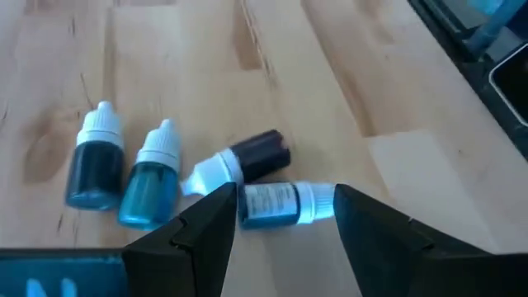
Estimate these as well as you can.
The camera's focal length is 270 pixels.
**teleop check: sideways distance from claw to the dark food coloring bottle @ x=96, y=167?
A: 87 mm to the right
B: 87 mm to the left**
B

**How far back from the lens is the dark food coloring bottle @ x=96, y=167?
A: 120 mm
B: 226 mm
C: 63 mm**
A

**In the wrist cam view, is the dark food coloring bottle @ x=96, y=167 up or down from where the gripper points, and by how much?**
7 mm up

